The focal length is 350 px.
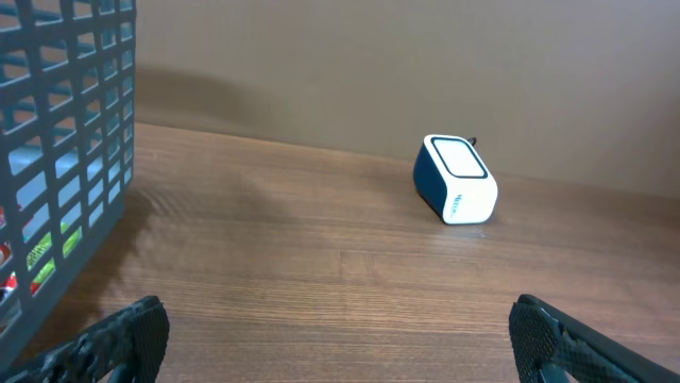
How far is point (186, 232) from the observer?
0.367m

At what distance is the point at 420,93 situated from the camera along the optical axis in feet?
1.935

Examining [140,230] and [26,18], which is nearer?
[26,18]

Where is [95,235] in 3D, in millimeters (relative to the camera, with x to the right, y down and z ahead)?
(-216, 37, 299)

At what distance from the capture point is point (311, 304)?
31.8cm

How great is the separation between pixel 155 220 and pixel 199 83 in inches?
10.72

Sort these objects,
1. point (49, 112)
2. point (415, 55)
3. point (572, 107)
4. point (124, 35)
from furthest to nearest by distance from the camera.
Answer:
point (572, 107), point (415, 55), point (124, 35), point (49, 112)

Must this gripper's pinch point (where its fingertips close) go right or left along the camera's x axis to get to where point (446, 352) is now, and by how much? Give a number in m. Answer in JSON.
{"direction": "right", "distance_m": 0.093}

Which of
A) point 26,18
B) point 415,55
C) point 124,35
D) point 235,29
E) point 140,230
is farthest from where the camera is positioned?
point 415,55

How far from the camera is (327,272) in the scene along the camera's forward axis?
14.08 inches

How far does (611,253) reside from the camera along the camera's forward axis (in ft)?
1.660

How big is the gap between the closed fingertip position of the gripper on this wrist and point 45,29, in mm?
217

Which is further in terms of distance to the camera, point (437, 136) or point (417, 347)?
point (437, 136)

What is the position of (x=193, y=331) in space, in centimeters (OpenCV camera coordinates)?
(-11.7, 10.9, 27.1)

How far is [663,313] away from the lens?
0.408 meters

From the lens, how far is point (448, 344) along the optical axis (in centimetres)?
30.8

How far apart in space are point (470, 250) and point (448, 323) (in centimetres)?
13.9

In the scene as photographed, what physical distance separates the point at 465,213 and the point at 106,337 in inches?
18.28

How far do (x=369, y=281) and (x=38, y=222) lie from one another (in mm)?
271

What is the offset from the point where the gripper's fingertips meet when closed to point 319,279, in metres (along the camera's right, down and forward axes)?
(-0.021, 0.053, 0.251)

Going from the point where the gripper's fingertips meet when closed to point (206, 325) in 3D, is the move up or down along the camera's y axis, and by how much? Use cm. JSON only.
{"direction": "down", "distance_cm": 7.3}

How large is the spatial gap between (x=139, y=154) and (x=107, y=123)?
9.15 inches

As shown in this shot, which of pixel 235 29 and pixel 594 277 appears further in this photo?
pixel 235 29

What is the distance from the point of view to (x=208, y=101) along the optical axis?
567 mm

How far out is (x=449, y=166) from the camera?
48.4 centimetres

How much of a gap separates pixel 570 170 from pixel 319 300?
0.634 metres

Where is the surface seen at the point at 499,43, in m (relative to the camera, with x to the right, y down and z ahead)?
(0.258, -0.243, 0.557)
